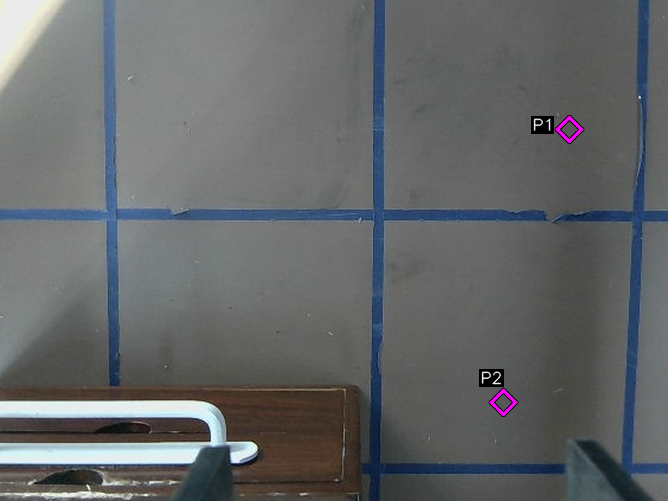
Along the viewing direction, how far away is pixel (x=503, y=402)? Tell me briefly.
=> The z-distance from the camera to pixel (x=503, y=402) is 0.507 m.
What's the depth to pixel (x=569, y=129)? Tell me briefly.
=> The picture puts pixel (x=569, y=129) at a depth of 0.491 m.
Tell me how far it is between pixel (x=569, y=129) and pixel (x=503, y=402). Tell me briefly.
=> The 3D distance between pixel (x=569, y=129) and pixel (x=503, y=402) comes to 0.257 m.
